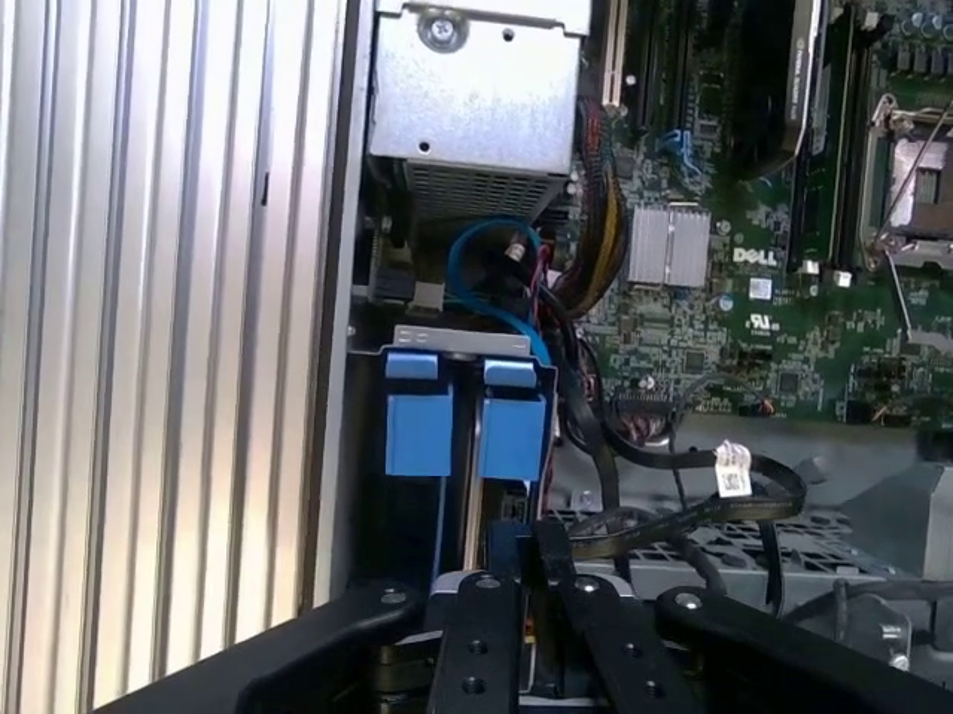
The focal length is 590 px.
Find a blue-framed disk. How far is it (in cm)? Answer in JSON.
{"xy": [514, 423], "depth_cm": 19.2}
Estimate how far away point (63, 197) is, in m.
0.33
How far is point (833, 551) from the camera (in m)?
0.29
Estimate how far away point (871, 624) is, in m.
0.21
